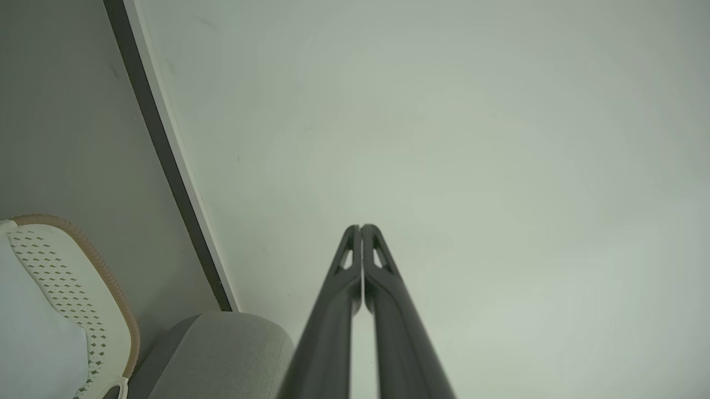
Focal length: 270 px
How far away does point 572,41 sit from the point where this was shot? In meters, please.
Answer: approx. 0.507 m
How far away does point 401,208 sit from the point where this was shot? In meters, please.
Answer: approx. 0.723 m
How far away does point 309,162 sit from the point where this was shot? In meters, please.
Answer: approx. 0.660 m
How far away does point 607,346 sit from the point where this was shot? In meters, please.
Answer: approx. 1.023 m
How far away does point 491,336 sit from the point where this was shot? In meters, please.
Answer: approx. 1.006 m
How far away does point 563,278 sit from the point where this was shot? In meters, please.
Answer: approx. 0.835 m
